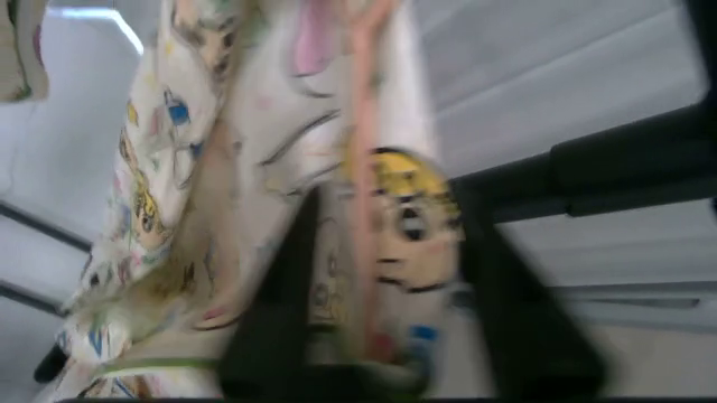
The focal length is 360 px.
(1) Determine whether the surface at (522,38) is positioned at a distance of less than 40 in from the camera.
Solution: yes
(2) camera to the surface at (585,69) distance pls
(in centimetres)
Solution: 67.0 cm
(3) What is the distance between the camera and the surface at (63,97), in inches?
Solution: 35.7 in
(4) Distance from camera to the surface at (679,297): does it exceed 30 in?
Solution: yes
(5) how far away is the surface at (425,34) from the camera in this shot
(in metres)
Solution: 0.674 m
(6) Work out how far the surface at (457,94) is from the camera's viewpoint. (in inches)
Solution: 30.8 in
